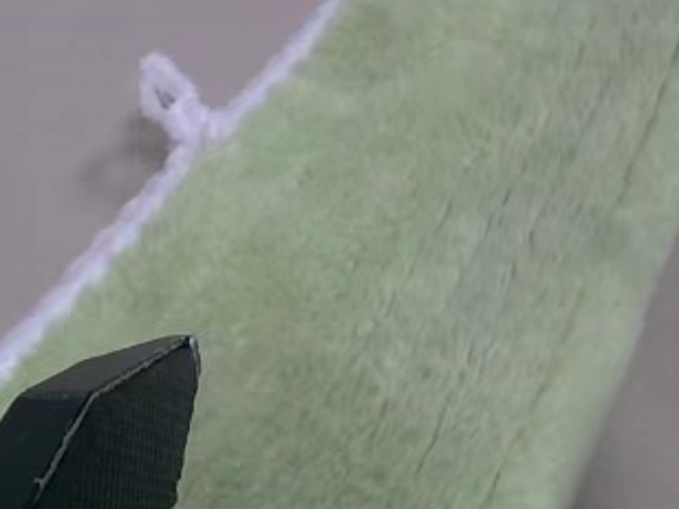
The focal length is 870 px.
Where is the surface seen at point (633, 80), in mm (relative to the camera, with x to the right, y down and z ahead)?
(64, -38, 186)

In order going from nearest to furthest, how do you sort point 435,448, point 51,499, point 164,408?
point 51,499
point 164,408
point 435,448

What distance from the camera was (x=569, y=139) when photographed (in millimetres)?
173

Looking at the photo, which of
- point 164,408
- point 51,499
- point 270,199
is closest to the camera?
point 51,499

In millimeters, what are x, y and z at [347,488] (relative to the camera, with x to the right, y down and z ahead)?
(1, 34, 125)

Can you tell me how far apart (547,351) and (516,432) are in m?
0.02

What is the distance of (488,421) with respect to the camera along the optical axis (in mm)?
133

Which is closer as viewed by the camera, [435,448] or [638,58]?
[435,448]

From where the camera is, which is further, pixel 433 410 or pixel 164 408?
pixel 433 410

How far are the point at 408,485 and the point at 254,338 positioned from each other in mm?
38

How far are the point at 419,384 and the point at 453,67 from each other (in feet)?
0.27

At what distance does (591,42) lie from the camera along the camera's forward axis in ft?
0.63

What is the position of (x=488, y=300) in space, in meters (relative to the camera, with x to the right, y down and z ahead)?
(0.025, 0.008, 0.145)

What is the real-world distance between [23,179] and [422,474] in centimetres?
14.3

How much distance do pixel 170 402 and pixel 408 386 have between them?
0.158 feet

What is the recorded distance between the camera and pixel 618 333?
15.0 centimetres

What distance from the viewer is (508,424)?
0.440ft

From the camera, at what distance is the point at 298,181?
17.4cm

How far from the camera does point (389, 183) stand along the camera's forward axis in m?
0.17

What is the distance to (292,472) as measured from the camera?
0.13m

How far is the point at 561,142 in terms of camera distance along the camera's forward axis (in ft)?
0.56

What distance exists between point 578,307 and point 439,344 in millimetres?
28
